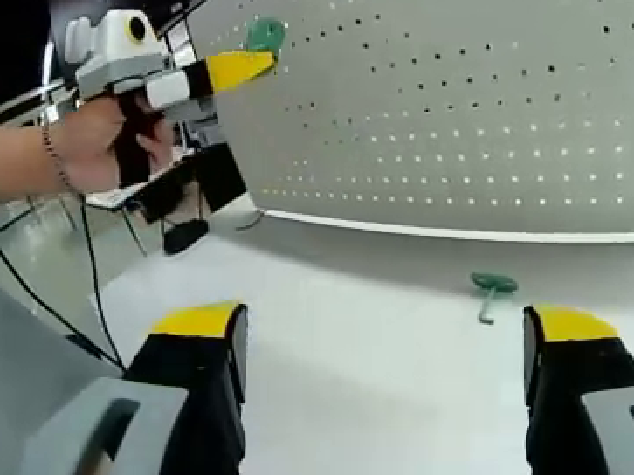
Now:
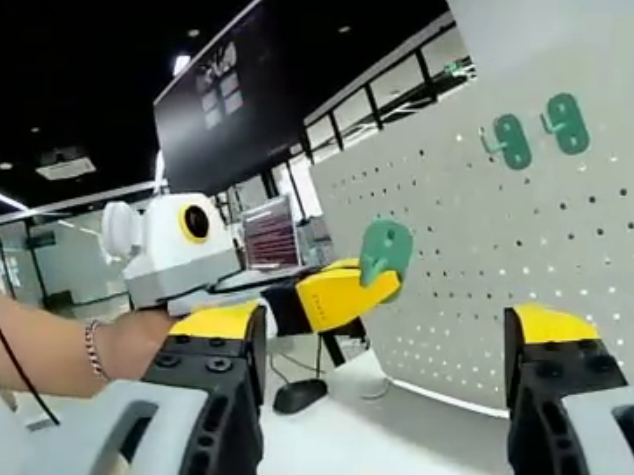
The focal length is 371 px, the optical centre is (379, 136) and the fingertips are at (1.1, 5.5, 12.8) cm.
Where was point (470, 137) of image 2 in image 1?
out of view
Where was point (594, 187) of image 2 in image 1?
[402, 0]
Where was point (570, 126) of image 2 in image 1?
out of view
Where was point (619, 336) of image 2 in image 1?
[459, 150]
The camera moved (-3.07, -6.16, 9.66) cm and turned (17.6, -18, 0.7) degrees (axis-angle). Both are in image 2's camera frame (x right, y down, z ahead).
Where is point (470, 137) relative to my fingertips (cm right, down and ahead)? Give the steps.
Same point in image 1: out of view, so can't triangulate
Depth by eye ≈ 31.6 cm
Right of the camera = (x − centre x) × depth ÷ focal length = (470 − 379) × 31.6 ÷ 371 = 7.8 cm
Down from the camera = (y − centre y) × depth ÷ focal length = (137 − 136) × 31.6 ÷ 371 = 0.1 cm
From the fingertips = (right, down, depth) − fingertips = (7.8, 0.1, 31.6) − (1.1, 5.5, 12.8) = (6.7, -5.4, 18.8) cm
Would the fingertips close on that exact spot? no
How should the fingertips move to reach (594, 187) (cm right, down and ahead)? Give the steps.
Same point in image 1: (402, 0)
Lens distortion: too large to triangulate
Depth by eye ≈ 23.5 cm
Right of the camera ≈ 15.6 cm
Down from the camera ≈ 3.8 cm
From the fingertips = (right, down, depth) − fingertips = (15.6, 3.8, 23.5) − (1.1, 5.5, 12.8) = (14.5, -1.7, 10.7) cm
Would the fingertips close on that exact spot? no
